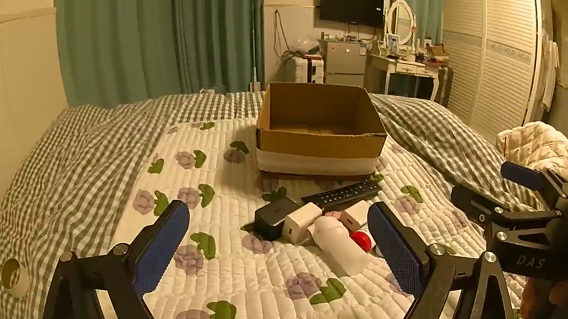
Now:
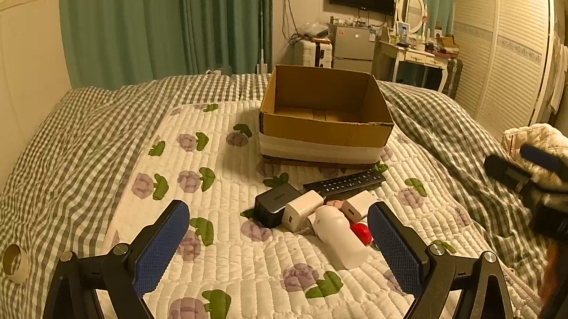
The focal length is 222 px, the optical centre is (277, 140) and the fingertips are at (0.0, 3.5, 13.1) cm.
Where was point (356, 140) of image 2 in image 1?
[351, 152]
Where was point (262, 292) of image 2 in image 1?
[267, 301]
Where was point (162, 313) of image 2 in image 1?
out of view
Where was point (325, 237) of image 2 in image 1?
[325, 246]
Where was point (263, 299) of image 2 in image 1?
[269, 307]
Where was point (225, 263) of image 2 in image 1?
[228, 275]
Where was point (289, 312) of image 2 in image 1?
[295, 318]
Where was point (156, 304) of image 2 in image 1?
[161, 316]
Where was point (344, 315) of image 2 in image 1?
[350, 318]
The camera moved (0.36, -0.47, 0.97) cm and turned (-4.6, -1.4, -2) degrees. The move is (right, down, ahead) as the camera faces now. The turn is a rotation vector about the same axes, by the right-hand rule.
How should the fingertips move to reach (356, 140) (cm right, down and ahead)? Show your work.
Same point in image 1: (351, 152)
Lens distortion: small
Corrected for the turn = (351, 152) rotated by (4.6, 1.4, 2) degrees = (357, 137)
Disparity in y = 137 - 140 = -3 px, too small to triangulate
Depth by eye ≈ 34.0 cm
Right of the camera ≈ 12.8 cm
Down from the camera ≈ 0.1 cm
From the fingertips = (right, down, depth) - fingertips = (12.8, 0.1, 34.0) - (0.0, 3.5, 13.1) = (12.8, -3.4, 20.9) cm
Between the fingers? no
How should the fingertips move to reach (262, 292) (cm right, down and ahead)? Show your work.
Same point in image 1: (267, 301)
Lens distortion: too large to triangulate
Depth by eye ≈ 17.9 cm
Right of the camera ≈ -1.4 cm
Down from the camera ≈ 14.9 cm
From the fingertips = (right, down, depth) - fingertips = (-1.4, 14.9, 17.9) - (0.0, 3.5, 13.1) = (-1.4, 11.4, 4.8) cm
Between the fingers? no
